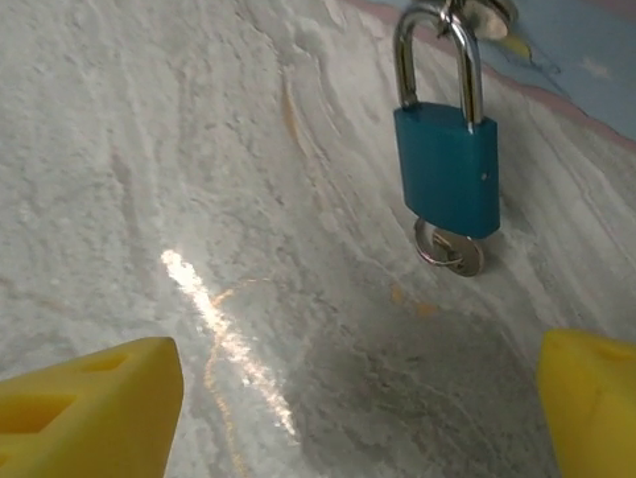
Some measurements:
If the photo is cropped starting at the lower edge, would the padlock be removed before the silver shackle?
Answer:
yes
Swinging the camera to the right, is the silver shackle lost from view earlier or later than the middle of the current shot?
Answer:
later
